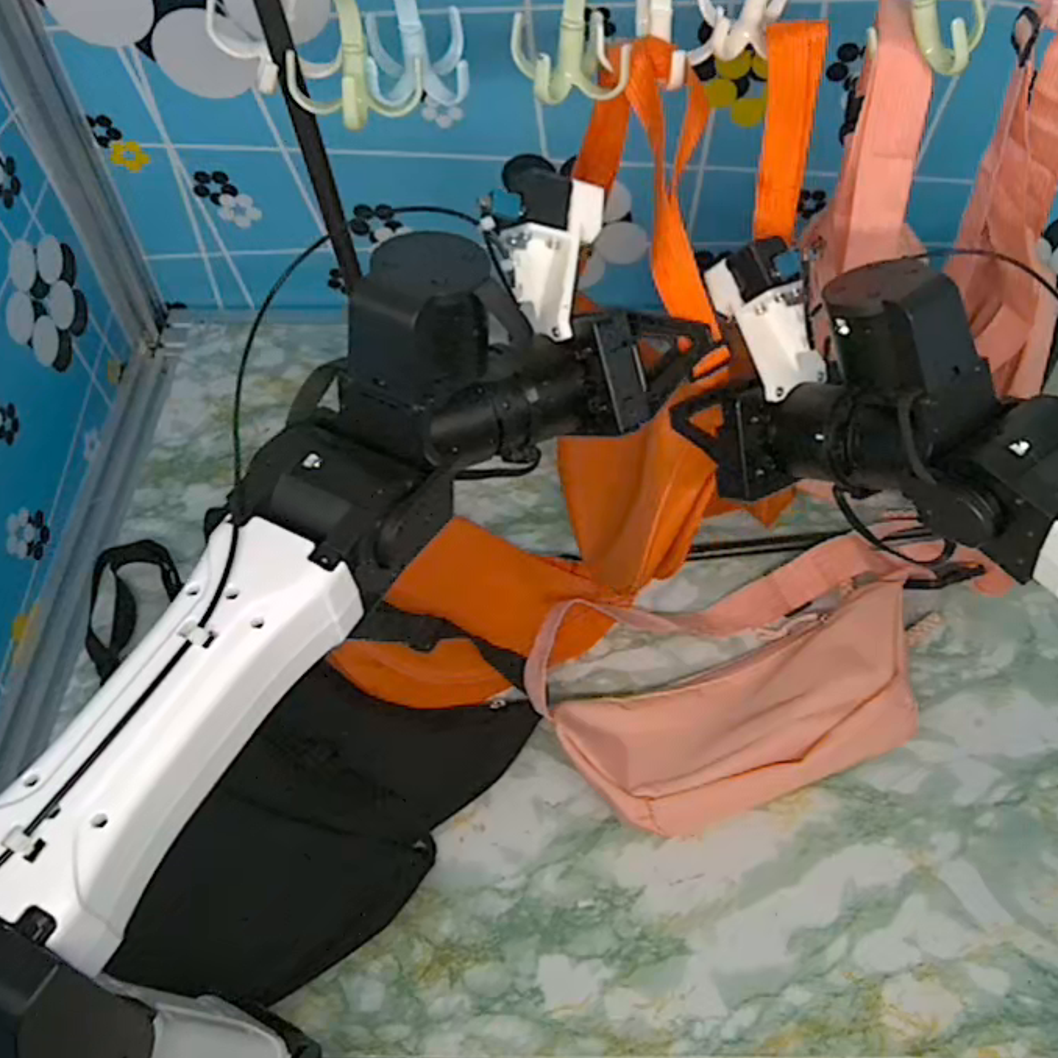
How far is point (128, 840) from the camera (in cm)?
43.2
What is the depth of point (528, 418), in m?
0.599
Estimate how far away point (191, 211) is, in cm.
116.8
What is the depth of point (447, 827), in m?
0.887
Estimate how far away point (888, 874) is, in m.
0.867
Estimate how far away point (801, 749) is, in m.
0.856
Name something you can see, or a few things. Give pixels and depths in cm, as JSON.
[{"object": "black bag", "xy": [342, 804], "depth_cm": 88.0}, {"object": "pink bag", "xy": [673, 749], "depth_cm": 87.6}, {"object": "pink bag right large", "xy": [871, 223], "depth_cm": 78.5}, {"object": "pink bag", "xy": [1011, 219], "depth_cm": 87.2}]
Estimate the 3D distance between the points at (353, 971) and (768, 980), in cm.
29.8
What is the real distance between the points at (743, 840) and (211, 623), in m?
0.535
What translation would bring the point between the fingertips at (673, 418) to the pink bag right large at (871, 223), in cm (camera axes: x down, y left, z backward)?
-13.3, -13.6, -2.4
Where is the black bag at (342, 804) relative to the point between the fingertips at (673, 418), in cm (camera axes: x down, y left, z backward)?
29.5, 24.8, -11.9
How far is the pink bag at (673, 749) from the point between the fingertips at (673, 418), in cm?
27.7
